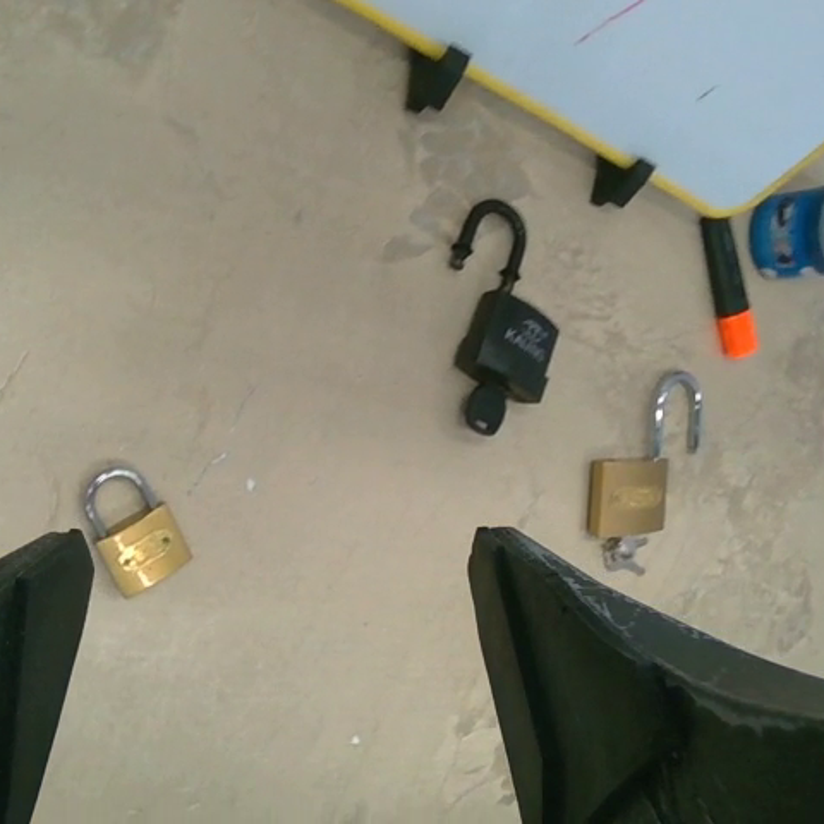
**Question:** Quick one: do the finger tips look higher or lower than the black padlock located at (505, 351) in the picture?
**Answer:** In the picture, the finger tips appear lower than the black padlock located at (505, 351).

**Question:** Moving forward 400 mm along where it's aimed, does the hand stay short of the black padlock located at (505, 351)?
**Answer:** No.

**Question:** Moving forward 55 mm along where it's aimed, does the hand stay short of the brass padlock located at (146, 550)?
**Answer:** Yes.

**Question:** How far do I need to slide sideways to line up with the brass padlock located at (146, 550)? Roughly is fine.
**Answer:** To line the gripper up with the brass padlock located at (146, 550), it needs to move 72 mm left.

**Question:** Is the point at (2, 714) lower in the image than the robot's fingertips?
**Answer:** Yes.

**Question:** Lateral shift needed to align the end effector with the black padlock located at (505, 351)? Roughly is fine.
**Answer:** Seen from the wrist camera, the black padlock located at (505, 351) is offset from the fingertips by 110 mm right.

